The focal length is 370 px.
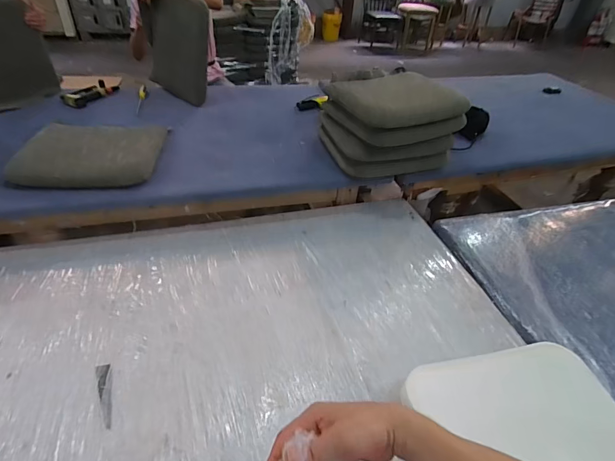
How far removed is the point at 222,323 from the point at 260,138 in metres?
0.864

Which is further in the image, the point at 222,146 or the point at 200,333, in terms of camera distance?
the point at 222,146

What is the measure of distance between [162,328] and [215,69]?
5.679ft

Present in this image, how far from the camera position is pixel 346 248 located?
1.257 m

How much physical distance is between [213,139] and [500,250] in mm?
1189

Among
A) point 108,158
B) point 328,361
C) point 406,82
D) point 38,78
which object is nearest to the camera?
point 328,361

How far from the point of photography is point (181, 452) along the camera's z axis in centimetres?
76.5

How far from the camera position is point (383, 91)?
4.460ft

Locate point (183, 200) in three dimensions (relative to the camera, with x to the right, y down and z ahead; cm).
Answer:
(-43.2, -10.6, 128.4)

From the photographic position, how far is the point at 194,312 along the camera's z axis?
1.027 m

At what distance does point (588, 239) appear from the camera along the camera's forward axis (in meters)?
1.379

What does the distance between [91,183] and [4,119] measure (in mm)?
587

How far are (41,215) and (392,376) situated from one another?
1.195 meters

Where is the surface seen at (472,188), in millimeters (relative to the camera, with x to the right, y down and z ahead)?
(702, -181, 1576)

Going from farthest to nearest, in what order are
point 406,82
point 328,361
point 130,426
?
point 406,82 → point 328,361 → point 130,426

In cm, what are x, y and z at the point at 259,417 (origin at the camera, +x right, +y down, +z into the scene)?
(-10.6, 41.7, 82.3)

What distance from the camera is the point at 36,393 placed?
2.711 feet

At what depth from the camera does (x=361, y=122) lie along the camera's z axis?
4.198ft

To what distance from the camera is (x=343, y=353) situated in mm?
959

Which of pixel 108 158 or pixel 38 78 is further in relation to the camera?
pixel 38 78

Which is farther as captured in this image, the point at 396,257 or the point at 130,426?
the point at 396,257

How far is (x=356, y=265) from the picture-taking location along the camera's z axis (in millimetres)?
1208

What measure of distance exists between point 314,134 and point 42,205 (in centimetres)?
103.0
